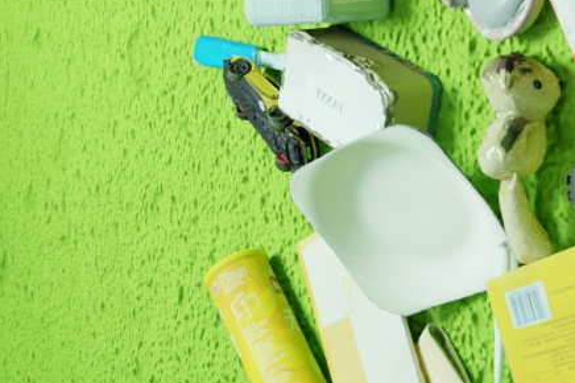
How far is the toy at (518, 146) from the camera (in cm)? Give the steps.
Edge pixels: (522, 53), (516, 262)
Physical size across the line of sight ≈ 15.4 cm
Size in the image = sqrt((522 - 516)^2 + (262 - 53)^2) = 209 px
Focal length ≈ 1210 px
Depth = focal length * physical size / size in the image = 1210 * 15.4 / 209 = 89.2 cm
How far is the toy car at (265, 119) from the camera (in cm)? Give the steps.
Edge pixels: (227, 59), (303, 166)
Physical size across the line of sight ≈ 12.9 cm
Size in the image = sqrt((303 - 227)^2 + (166 - 59)^2) = 131 px
Depth = focal length * physical size / size in the image = 1210 * 12.9 / 131 = 119.2 cm
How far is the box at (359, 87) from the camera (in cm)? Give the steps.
Edge pixels: (284, 52), (431, 132)
Physical size across the line of sight ≈ 14.8 cm
Size in the image = sqrt((431 - 284)^2 + (132 - 52)^2) = 167 px
Depth = focal length * physical size / size in the image = 1210 * 14.8 / 167 = 107.2 cm
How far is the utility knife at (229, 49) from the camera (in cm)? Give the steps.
Edge pixels: (192, 48), (284, 67)
Physical size across the line of sight ≈ 9.7 cm
Size in the image = sqrt((284 - 192)^2 + (67 - 48)^2) = 94 px
Depth = focal length * physical size / size in the image = 1210 * 9.7 / 94 = 124.9 cm
